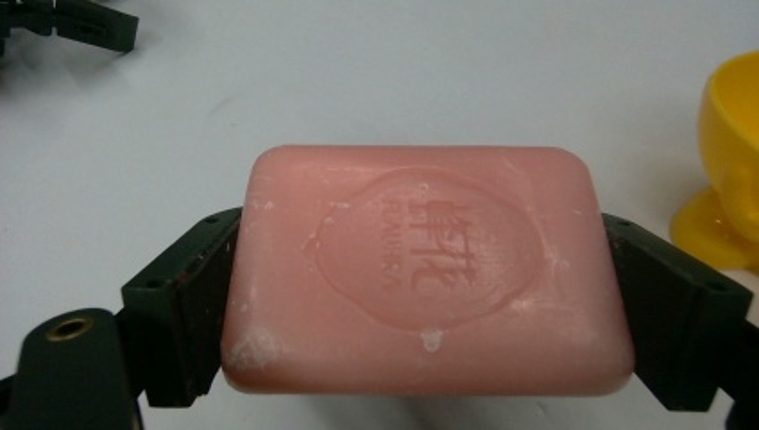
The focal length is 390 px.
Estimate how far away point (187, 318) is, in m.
0.07
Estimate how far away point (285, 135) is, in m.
0.20
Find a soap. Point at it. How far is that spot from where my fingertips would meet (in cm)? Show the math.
Where the fingertips would meet: pixel (409, 237), depth: about 11.2 cm
Soap: pixel (423, 285), depth: about 7.1 cm
Forward = object depth - fingertip depth = 7.1 - 11.2 = -4.1 cm
Right of the fingertips: about -0.1 cm
Down from the fingertips: about 0.6 cm
Distance = sqrt(forward^2 + right^2 + down^2) = sqrt((-4.1)^2 + (-0.1)^2 + 0.6^2) = 4.1 cm
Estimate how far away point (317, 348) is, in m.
0.07
